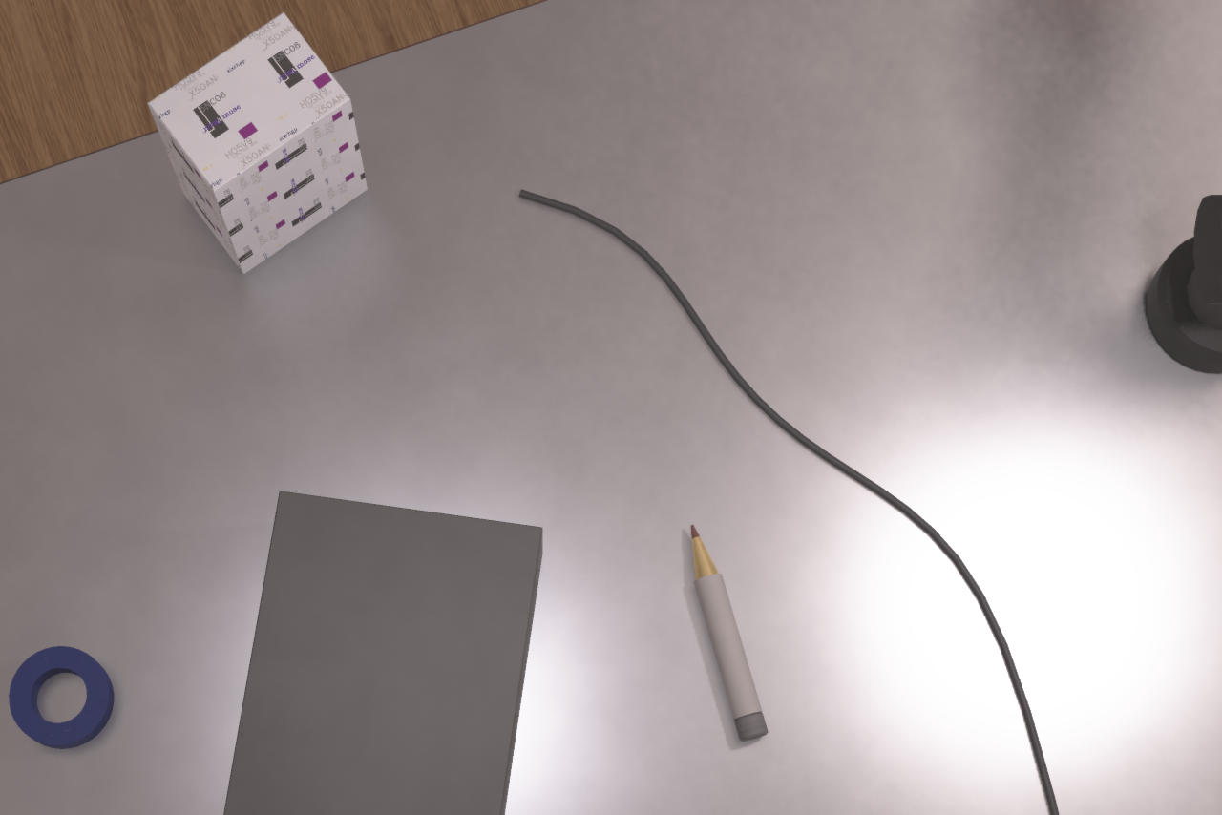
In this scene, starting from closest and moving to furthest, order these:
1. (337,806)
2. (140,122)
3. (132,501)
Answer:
(337,806) < (132,501) < (140,122)

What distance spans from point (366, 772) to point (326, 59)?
3.951ft

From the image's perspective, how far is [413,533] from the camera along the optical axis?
143.9 cm

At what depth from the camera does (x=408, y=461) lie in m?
1.535

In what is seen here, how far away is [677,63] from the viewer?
1604mm

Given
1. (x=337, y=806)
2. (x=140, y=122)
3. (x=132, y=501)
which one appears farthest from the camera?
(x=140, y=122)

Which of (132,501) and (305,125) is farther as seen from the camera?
(132,501)

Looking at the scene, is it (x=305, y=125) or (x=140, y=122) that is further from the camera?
(x=140, y=122)

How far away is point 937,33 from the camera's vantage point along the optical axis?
1.614m

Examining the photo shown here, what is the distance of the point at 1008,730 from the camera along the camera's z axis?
59.22 inches

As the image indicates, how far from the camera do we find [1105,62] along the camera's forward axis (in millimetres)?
1613

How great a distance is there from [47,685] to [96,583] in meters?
0.066

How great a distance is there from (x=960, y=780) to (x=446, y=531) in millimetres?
338

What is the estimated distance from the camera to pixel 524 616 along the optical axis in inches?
56.28

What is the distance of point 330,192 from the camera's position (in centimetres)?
153.8

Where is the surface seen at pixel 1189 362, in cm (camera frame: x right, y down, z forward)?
(35.1, -2.8, 155.3)

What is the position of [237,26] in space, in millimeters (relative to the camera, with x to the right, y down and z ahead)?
(-363, -370, 2479)

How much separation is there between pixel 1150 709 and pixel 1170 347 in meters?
0.220

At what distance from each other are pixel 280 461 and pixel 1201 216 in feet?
1.837

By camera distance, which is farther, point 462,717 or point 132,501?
point 132,501

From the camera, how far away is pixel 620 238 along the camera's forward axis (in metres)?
1.570

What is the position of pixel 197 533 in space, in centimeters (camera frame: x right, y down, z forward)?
(-24.6, 7.5, 152.0)

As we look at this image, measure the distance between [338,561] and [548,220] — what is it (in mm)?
272
